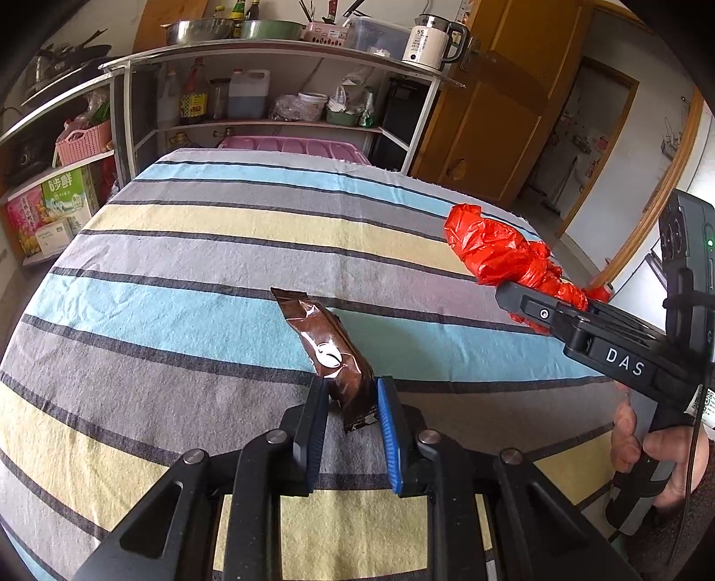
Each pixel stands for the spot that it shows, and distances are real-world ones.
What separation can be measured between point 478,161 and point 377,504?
1432 millimetres

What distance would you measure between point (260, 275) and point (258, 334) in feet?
0.148

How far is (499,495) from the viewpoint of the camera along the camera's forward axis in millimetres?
55

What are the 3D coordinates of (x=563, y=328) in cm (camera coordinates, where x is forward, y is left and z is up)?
(10.6, -10.3, -0.8)

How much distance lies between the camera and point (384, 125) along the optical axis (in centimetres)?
103.5

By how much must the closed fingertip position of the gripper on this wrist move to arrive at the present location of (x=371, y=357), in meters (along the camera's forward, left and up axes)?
(0.019, -0.009, 0.010)

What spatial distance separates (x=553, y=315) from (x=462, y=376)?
0.066 meters

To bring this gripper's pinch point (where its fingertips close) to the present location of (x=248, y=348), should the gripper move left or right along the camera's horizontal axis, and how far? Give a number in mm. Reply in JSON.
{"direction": "left", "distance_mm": 55}

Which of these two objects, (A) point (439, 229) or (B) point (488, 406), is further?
(A) point (439, 229)

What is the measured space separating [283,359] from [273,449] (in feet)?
0.227

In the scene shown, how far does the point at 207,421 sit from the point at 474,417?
5.53 inches

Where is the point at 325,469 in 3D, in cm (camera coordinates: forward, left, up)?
(10.6, 1.3, -6.8)

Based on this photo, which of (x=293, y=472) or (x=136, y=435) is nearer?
(x=293, y=472)

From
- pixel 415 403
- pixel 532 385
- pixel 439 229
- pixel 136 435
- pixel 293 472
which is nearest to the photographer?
pixel 293 472

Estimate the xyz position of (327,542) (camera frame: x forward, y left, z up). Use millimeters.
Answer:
(84, 11, -95)

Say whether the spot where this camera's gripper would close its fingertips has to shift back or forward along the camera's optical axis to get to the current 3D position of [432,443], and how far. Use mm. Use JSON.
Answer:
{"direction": "back", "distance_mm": 57}

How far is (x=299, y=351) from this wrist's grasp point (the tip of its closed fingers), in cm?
3.3

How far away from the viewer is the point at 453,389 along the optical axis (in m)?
0.148

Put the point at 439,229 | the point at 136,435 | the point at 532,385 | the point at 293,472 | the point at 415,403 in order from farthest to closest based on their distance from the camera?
the point at 439,229 > the point at 532,385 > the point at 415,403 > the point at 136,435 > the point at 293,472

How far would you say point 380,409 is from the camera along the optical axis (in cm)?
10.4

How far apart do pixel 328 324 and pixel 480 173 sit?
1.417 metres

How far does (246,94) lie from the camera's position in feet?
2.373

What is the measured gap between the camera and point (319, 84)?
2.918ft

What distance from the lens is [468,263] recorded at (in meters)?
0.153

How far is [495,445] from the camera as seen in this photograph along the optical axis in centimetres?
12.9

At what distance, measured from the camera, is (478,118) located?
900mm

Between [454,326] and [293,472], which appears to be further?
[454,326]
